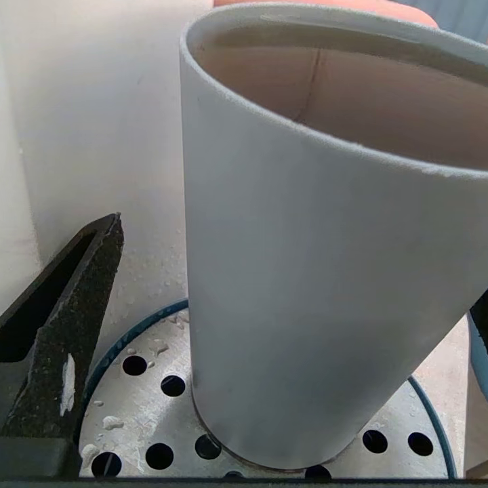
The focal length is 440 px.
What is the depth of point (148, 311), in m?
0.173
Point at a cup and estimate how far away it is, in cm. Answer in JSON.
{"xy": [350, 112], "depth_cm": 10.7}
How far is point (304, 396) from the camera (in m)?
0.097
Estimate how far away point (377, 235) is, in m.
0.062
